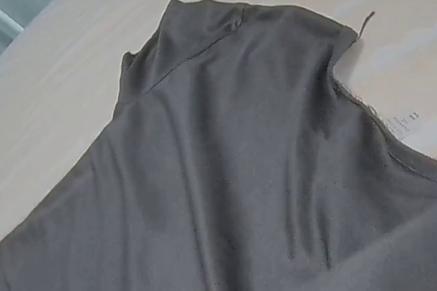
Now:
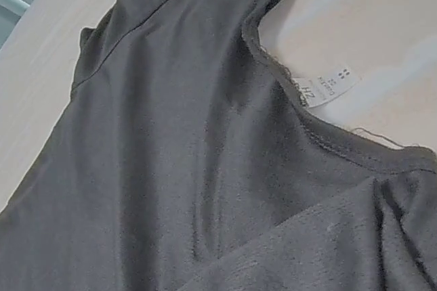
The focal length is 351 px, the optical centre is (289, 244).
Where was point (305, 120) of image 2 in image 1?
[393, 146]
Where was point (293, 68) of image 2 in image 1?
[371, 106]
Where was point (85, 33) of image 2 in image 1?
[127, 57]
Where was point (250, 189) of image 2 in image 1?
[350, 201]
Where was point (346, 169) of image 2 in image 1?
[431, 187]
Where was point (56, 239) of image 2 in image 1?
[106, 249]
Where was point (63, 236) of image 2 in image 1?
[116, 246]
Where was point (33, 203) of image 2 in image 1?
[67, 215]
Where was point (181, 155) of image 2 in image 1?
[266, 172]
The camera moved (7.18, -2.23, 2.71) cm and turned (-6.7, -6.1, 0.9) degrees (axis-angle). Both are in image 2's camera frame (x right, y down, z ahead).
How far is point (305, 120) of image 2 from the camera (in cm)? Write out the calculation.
Match in image 1: (393, 146)
Lens distortion: small
Corrected for the turn = (393, 146) rotated by (6.7, 6.1, -0.9) degrees = (439, 93)
Shift in x = 439 - 305 = 134 px
Pixels from centre = 439 - 289 = 150 px
Depth = (focal length * move right - pixels from centre * move ahead) / shift = (351 * 7.18 - 150 * 2.71) / 134 = (2520.18 - 406.5) / 134 = 2113.68 / 134 = 15.8 cm
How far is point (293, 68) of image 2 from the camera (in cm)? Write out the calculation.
Match in image 1: (371, 106)
Lens distortion: too large to triangulate
Depth by eye ~ 17.5 cm
